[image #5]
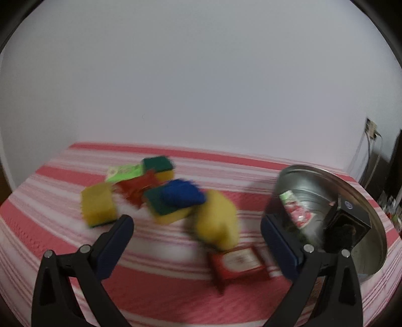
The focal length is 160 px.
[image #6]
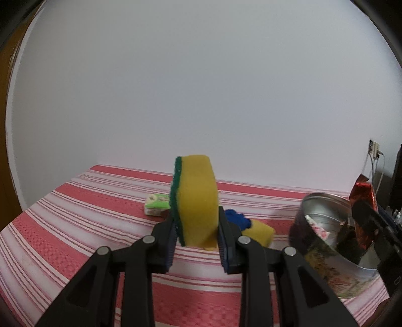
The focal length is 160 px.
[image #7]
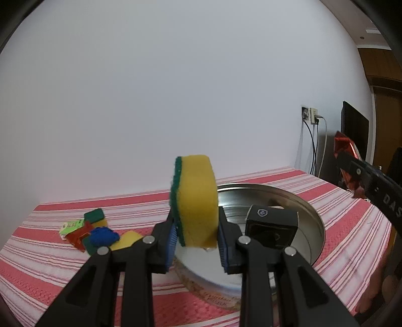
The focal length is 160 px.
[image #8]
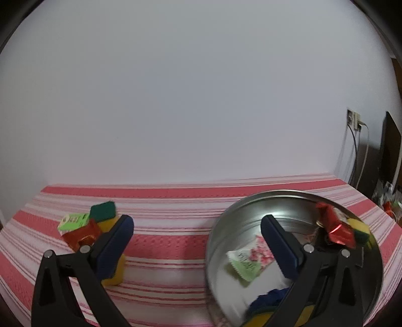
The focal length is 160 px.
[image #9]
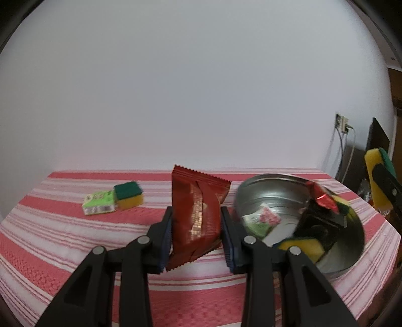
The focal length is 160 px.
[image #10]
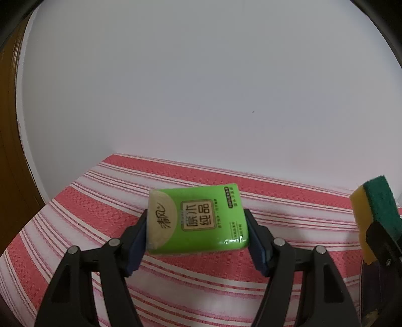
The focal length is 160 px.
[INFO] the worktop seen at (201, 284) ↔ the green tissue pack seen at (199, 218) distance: 10.6 cm
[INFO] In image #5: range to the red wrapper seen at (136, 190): 20.9 cm
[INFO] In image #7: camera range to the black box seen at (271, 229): 20.8 cm
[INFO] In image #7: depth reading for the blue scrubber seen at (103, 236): 20.3 cm
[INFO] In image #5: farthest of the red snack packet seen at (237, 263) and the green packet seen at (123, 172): the green packet
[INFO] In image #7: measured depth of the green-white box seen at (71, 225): 25.2 cm
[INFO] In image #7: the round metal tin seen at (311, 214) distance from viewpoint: 21.9 cm
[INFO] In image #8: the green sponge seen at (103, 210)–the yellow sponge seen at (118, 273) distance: 12.8 cm
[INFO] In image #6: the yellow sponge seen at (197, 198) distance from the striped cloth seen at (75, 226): 25.9 cm
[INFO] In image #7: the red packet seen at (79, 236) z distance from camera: 22.2 cm
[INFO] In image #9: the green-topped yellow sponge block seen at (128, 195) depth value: 26.2 cm
